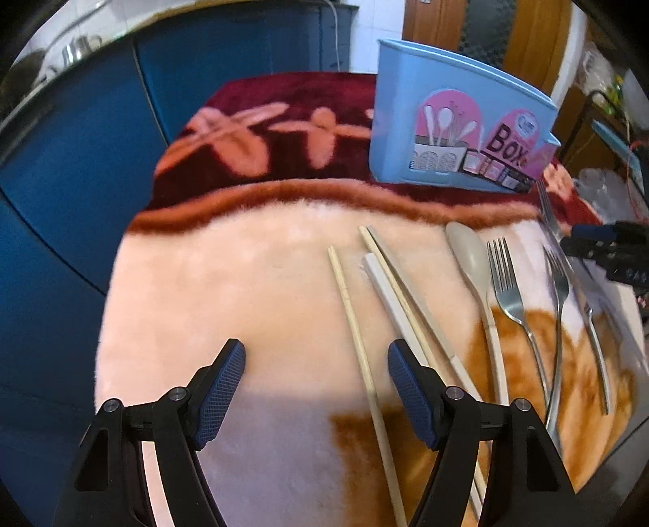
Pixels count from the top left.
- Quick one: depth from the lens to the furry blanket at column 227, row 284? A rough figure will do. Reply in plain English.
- That's 13 centimetres.
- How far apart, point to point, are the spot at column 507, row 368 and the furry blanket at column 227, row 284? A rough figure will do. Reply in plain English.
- Close to 17 centimetres.
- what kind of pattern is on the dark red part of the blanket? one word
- Floral
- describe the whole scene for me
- A fuzzy peach, orange and dark red blanket covers a surface, with chopsticks, a pale spoon and several metal forks laid out on it. A light blue plastic box with a pink label sits at the back. Black gripper fingers with blue pads reach in from the bottom, and there are blue cabinets on the left.
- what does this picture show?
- A gripper's view of chopsticks, a spoon and forks lying on a fuzzy blanket in front of a light blue plastic box.
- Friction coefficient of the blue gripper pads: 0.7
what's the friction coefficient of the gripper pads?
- 0.7
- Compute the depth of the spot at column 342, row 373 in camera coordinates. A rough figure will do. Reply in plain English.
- Depth: 11 centimetres.
